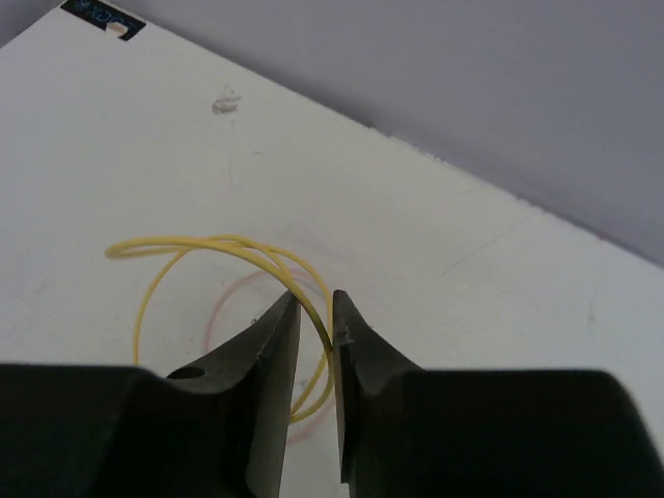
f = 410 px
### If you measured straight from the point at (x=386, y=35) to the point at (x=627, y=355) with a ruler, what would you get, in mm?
302 mm

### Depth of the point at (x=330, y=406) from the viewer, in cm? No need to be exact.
29 cm

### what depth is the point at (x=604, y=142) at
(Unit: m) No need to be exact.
0.28 m

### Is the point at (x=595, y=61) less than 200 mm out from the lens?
No

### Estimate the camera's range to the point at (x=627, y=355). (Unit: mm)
303 mm

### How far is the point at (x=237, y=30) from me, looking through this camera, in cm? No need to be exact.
40 cm

